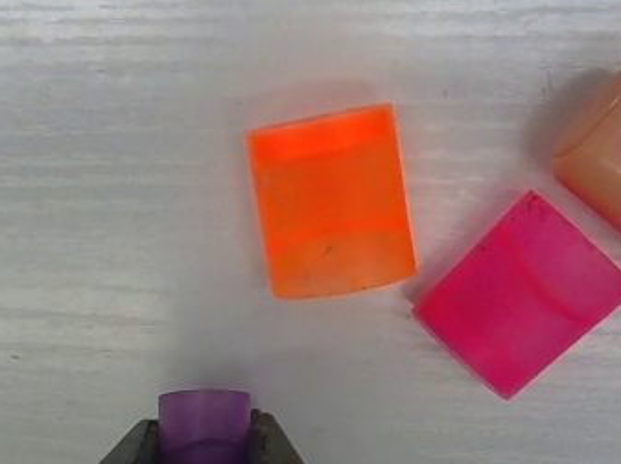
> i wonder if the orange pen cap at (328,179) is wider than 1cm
Yes
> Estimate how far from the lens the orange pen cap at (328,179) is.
12.4cm
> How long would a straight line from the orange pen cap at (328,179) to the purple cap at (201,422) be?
4.8cm
